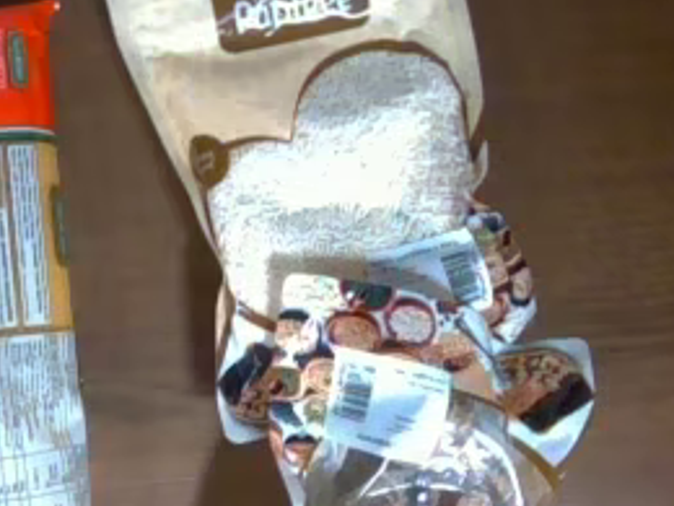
between the point at 3,483 and the point at 377,27 which is further from camera
Answer in a sentence.
Of the point at 3,483 and the point at 377,27, the one sitting further away is the point at 377,27.
Estimate depth: the point at 242,489. Round it. Answer in a sentence.
In this image, the depth of the point at 242,489 is roughly 37 cm.
Can you measure the point at 623,364 to the point at 377,27? Round it. Answer in a sentence.
The actual distance between the point at 623,364 and the point at 377,27 is close to 20 cm.
From where the camera is, is the point at 434,250 the more distant one compared to the point at 623,364?
no
